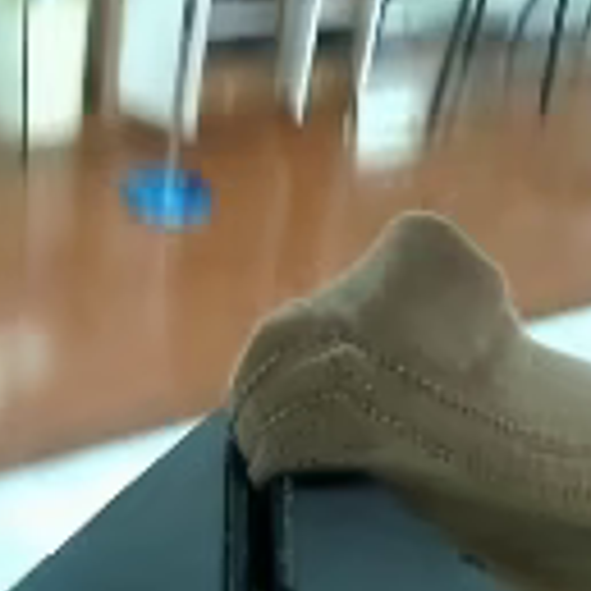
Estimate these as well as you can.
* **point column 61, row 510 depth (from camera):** 90.9cm.
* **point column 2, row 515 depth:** 89.1cm.
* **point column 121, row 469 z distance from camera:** 95.8cm.
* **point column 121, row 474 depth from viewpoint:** 95.2cm.
